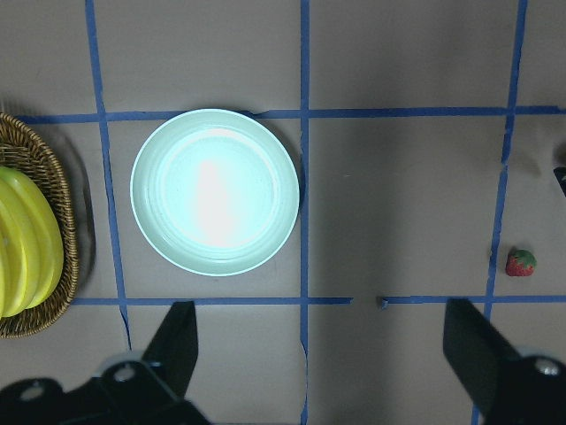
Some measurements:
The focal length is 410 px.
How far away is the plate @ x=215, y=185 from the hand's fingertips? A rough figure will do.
~36 centimeters
